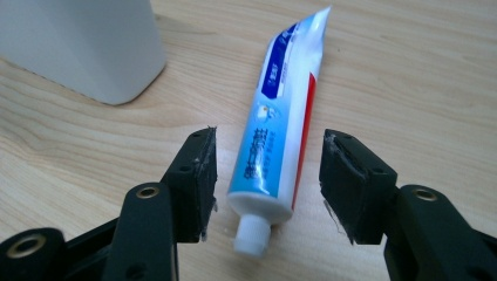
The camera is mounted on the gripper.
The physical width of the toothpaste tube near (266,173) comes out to 1.5 in.
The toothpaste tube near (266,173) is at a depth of 5.2 in.
